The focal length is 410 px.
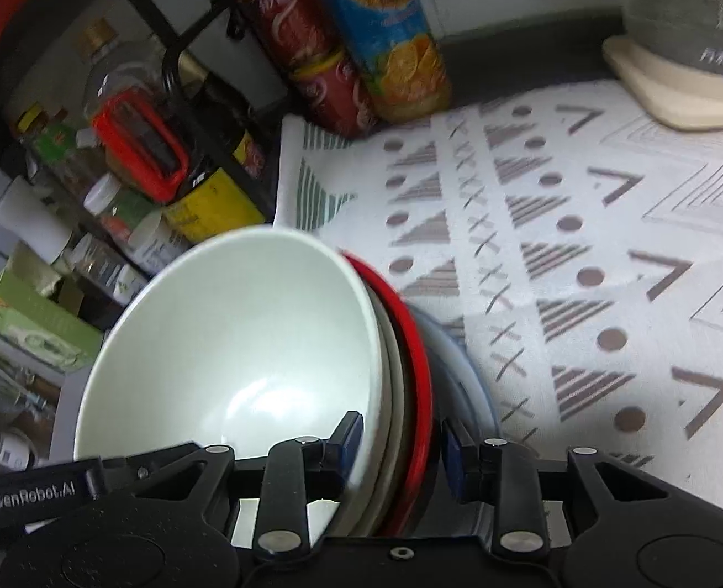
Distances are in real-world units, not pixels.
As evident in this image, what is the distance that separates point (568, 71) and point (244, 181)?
319mm

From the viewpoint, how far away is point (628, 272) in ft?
0.698

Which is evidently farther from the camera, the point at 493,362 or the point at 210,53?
the point at 210,53

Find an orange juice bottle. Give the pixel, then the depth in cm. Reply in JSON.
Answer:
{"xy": [390, 42], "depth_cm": 30.4}

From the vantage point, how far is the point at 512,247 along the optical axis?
25.7 centimetres

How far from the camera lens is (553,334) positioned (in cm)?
21.4

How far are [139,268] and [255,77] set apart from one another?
0.238 m

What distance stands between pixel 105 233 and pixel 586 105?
1.602 ft

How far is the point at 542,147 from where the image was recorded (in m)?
0.293

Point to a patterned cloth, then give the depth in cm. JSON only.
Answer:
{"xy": [638, 269], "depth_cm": 21.0}

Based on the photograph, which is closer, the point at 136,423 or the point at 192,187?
the point at 136,423

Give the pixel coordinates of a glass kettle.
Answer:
[716, 20]

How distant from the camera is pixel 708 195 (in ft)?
0.684

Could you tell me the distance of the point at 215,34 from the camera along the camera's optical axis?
0.331 metres

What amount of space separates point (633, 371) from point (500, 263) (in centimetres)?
10.9

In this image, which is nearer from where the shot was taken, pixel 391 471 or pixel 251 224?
pixel 391 471

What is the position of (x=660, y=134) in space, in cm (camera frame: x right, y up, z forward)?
(23.7, 13.7, 25.1)

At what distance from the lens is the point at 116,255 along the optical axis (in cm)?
38.7

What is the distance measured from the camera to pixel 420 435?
112mm

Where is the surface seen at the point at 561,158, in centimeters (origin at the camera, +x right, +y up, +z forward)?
(15.2, 10.8, 27.9)
